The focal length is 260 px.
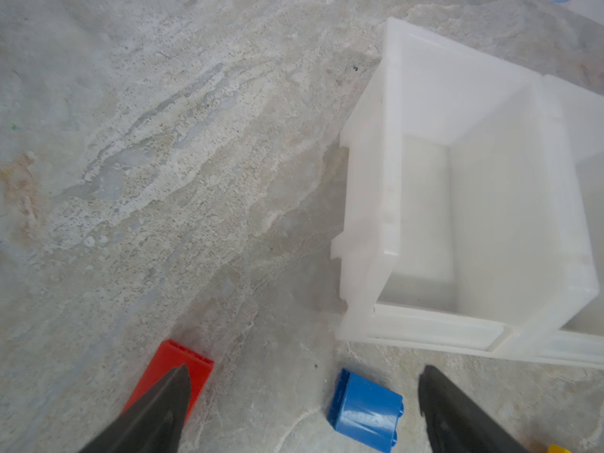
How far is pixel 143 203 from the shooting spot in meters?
0.17

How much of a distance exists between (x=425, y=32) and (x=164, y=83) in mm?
186

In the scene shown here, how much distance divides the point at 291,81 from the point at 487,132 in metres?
0.17

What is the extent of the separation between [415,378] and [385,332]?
65 mm

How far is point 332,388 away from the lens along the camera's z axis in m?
0.17

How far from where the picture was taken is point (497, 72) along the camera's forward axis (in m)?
0.17

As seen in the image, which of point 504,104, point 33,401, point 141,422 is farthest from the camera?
point 504,104

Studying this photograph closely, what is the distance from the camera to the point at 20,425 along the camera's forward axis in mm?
133

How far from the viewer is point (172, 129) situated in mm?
192

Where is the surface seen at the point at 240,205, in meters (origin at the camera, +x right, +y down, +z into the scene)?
(-0.044, -0.014, 0.188)

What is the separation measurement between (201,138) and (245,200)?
56mm

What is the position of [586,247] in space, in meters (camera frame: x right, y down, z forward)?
(0.161, 0.011, 0.145)

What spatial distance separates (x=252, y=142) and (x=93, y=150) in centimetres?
10.5

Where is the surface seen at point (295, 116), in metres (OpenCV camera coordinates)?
(-0.006, -0.086, 0.219)

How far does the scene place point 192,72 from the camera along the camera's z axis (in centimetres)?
20.8

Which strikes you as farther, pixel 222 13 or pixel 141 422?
pixel 222 13

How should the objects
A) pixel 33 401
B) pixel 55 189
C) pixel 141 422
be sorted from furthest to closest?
pixel 55 189, pixel 33 401, pixel 141 422

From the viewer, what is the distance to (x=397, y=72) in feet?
0.49

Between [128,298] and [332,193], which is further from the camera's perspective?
[332,193]

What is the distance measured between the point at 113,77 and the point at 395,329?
0.25 m

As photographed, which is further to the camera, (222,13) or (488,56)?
(222,13)

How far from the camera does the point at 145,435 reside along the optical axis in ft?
0.23

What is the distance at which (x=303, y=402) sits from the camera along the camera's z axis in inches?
6.45
